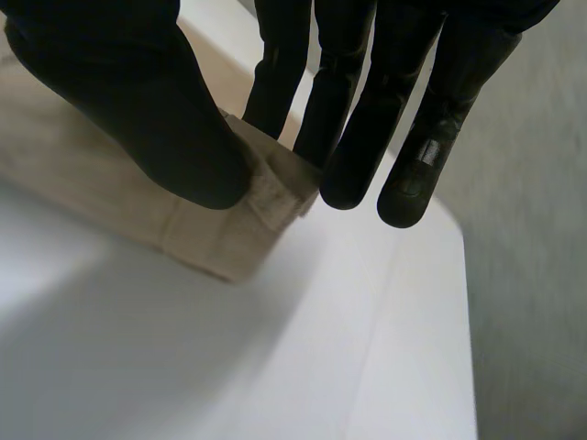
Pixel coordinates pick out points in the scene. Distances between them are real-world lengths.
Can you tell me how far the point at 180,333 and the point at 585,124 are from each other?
2.016ft

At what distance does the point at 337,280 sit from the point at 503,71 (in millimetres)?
448

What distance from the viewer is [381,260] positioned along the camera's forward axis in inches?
14.04

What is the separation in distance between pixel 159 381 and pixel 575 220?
656 millimetres

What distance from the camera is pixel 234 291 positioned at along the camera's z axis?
223 mm

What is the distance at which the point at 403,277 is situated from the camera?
1.217ft

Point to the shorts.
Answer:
[83, 174]

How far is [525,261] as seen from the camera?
62.4cm

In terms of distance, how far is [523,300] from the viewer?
0.652 m

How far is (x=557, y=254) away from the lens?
598mm

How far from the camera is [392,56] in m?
0.114

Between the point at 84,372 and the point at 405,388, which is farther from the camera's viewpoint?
the point at 405,388

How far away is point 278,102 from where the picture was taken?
0.152 meters

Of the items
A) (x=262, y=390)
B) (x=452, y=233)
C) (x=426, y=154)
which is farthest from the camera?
(x=452, y=233)

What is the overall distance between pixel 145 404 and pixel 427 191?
0.492 feet

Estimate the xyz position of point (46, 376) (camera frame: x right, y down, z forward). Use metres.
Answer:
(-0.097, 0.064, 0.143)

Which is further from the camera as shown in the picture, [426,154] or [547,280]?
[547,280]

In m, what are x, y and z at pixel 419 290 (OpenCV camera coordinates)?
(0.137, 0.078, 0.383)
